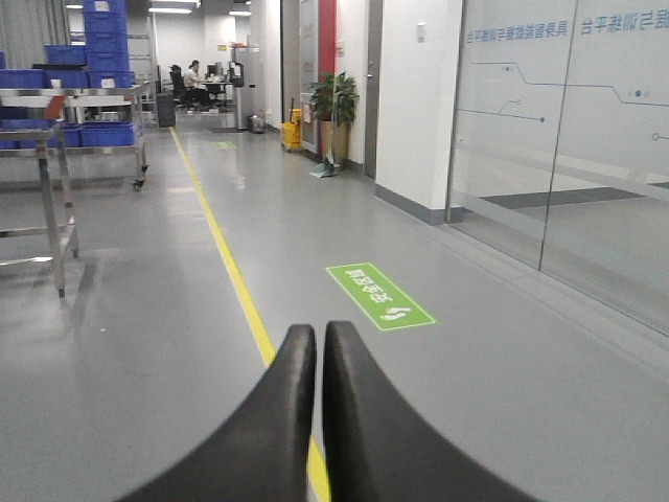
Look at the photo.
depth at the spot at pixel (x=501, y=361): 6.3 feet
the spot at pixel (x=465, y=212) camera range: 11.1 feet
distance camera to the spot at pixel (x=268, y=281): 8.5 feet
